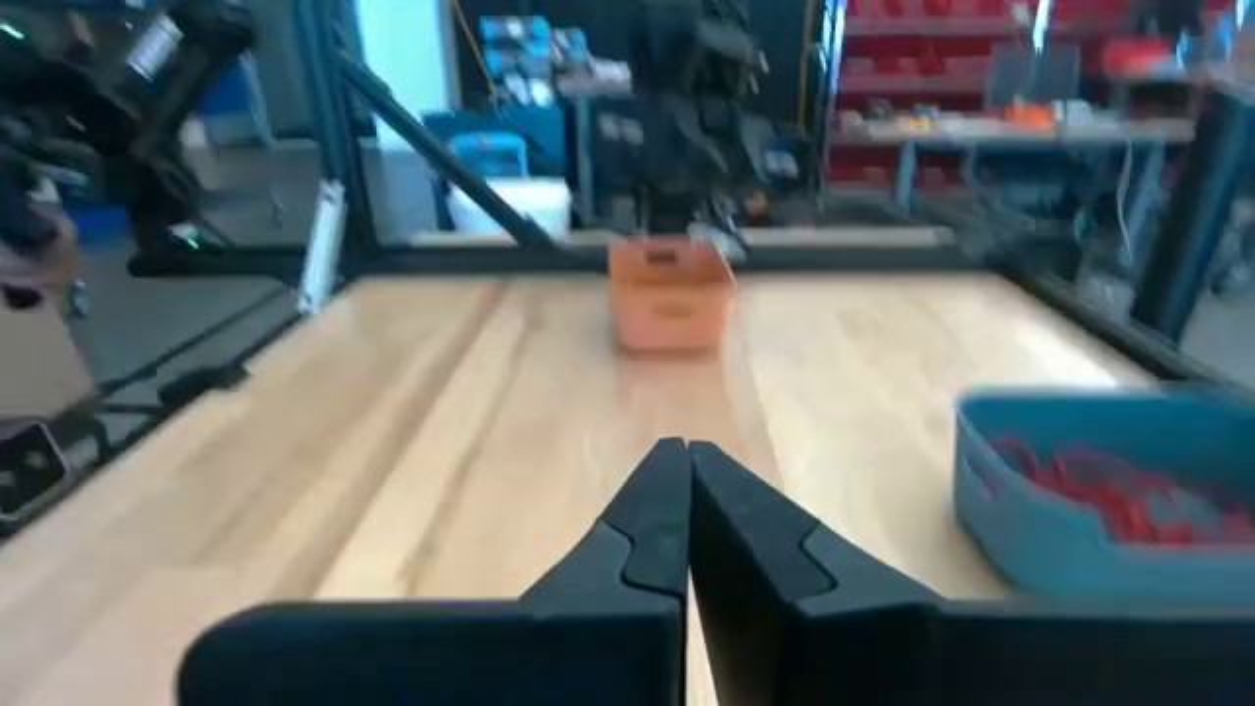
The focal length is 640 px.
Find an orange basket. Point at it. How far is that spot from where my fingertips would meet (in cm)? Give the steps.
Where the fingertips would meet: pixel (692, 466), depth ~ 10.9 cm
Orange basket: pixel (673, 295), depth ~ 49.8 cm
Forward = object depth - fingertip depth = 49.8 - 10.9 = 38.9 cm
Right of the fingertips ~ 2.3 cm
Down from the fingertips ~ -6.8 cm
Total distance = sqrt(forward**2 + right**2 + down**2) = sqrt(38.9**2 + 2.3**2 + (-6.8)**2) = 39.6 cm
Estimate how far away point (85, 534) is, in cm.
34.0
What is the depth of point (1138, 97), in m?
3.35
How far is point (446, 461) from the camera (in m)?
0.40
